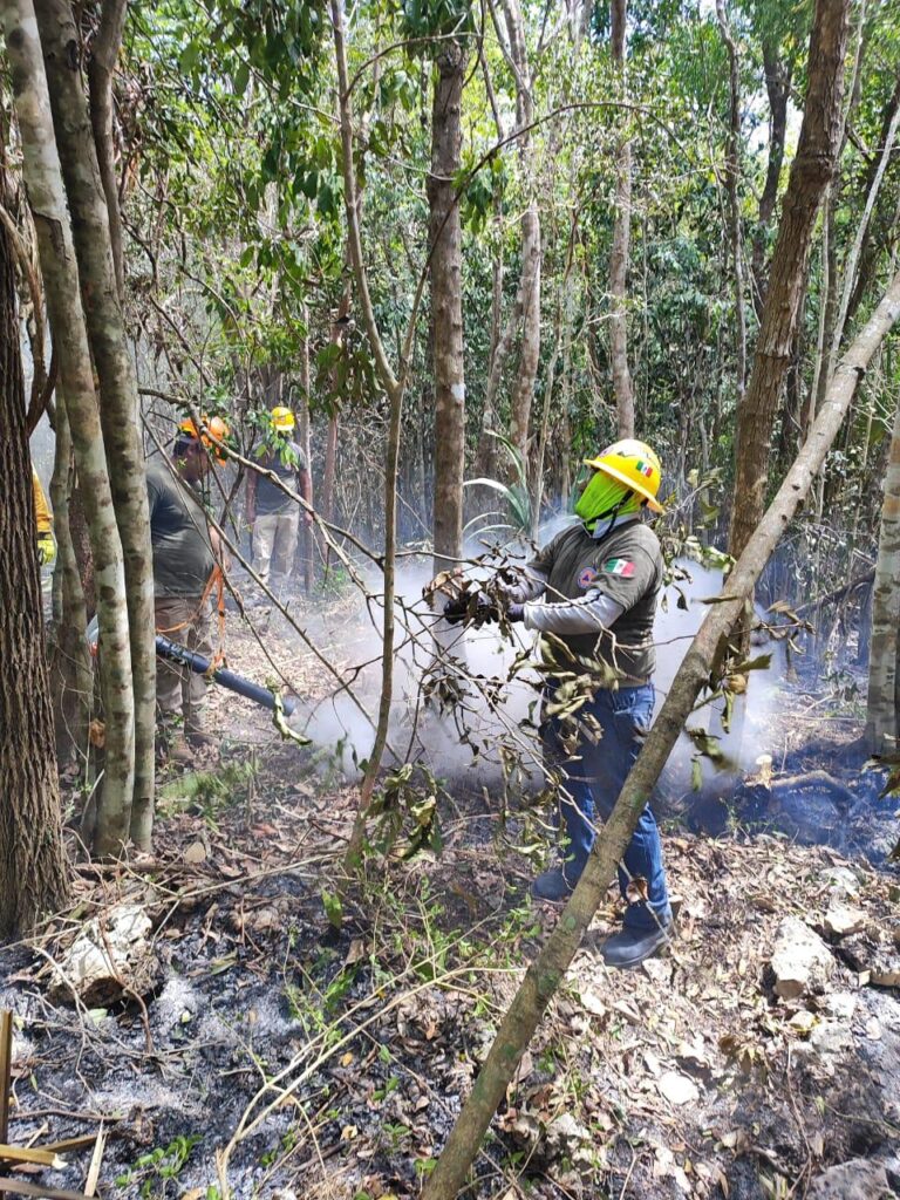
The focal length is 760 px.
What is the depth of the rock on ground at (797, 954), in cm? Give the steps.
Edges: (791, 917), (791, 1000)
True size ≈ 34.7 cm
Size in pixels = 1000 − 917 = 83 px
Depth = focal length × true size / size in pixels = 760 × 34.7 / 83 = 317.7 cm
